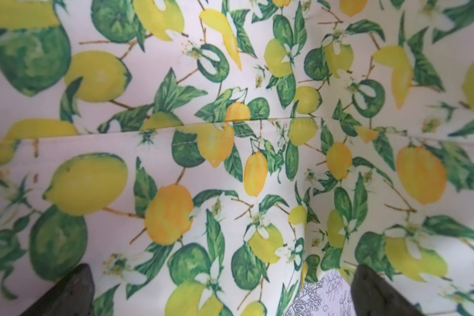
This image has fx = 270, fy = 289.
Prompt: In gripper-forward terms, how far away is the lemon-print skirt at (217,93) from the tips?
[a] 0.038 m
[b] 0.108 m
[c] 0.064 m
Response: [c] 0.064 m

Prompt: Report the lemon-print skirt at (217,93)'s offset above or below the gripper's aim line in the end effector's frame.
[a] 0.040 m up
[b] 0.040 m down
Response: [a] 0.040 m up

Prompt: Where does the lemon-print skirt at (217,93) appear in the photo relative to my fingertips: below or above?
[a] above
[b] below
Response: [a] above

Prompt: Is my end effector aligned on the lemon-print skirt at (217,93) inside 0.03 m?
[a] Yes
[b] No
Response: [b] No

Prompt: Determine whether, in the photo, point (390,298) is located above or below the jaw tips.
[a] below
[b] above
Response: [a] below

